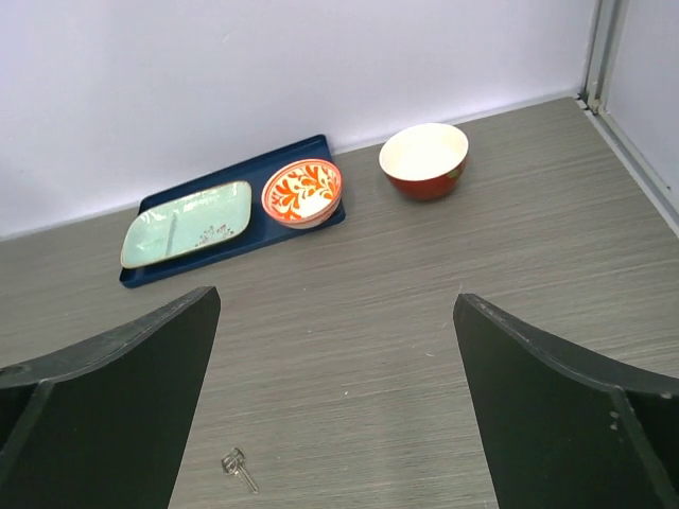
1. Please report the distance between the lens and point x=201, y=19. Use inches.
22.3 inches, roughly.
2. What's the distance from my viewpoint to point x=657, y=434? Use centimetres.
Looks like 5.6 centimetres.
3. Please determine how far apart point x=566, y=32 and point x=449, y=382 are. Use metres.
Estimated: 0.524 metres.
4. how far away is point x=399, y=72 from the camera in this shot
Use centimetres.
The camera is 62.8 centimetres from point x=399, y=72.
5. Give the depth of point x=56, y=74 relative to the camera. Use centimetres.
61.6 centimetres from the camera.
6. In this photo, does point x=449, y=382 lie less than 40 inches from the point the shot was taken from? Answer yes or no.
yes
